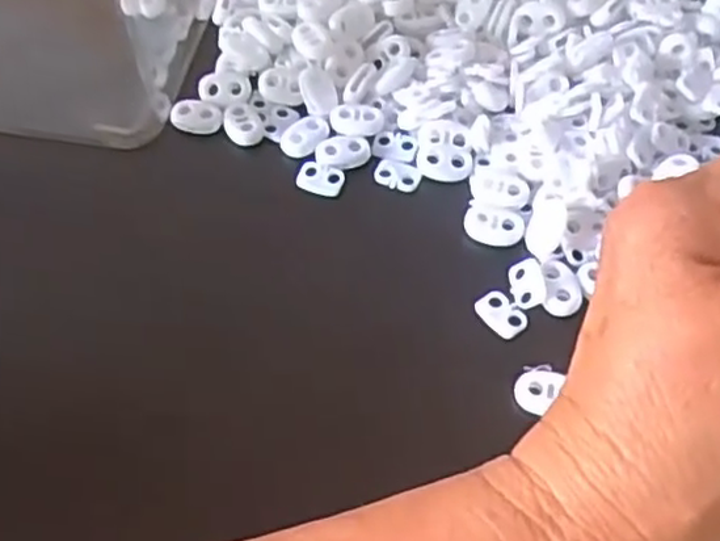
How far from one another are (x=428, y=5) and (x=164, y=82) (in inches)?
4.84

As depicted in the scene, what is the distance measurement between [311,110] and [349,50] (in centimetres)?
3.4

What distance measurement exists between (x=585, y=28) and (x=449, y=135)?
0.083m

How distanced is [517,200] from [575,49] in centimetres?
7.9

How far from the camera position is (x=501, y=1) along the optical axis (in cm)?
37.5

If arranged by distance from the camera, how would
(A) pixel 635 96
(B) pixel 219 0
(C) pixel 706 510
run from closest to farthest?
(C) pixel 706 510 → (A) pixel 635 96 → (B) pixel 219 0

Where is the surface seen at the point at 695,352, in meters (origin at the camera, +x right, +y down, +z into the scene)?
(0.073, 0.018, 0.184)

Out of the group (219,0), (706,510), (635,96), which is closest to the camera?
(706,510)

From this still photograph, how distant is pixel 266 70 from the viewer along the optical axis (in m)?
0.370

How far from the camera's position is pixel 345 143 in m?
0.347

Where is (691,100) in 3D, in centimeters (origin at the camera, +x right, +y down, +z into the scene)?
(13.7, -7.0, 34.7)

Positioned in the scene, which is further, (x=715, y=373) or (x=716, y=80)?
(x=716, y=80)

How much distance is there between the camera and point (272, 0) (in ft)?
1.263

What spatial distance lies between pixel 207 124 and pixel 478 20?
129 mm

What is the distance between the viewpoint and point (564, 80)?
34.9 cm

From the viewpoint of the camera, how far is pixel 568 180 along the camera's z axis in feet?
1.074

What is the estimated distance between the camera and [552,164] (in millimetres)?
331

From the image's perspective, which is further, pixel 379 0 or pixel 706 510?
pixel 379 0

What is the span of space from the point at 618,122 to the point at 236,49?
0.167m

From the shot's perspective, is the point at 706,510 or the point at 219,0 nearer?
the point at 706,510

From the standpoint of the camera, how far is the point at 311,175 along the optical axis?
342 millimetres

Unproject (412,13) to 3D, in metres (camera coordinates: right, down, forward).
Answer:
(0.024, -0.116, 0.379)

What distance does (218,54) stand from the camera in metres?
0.378
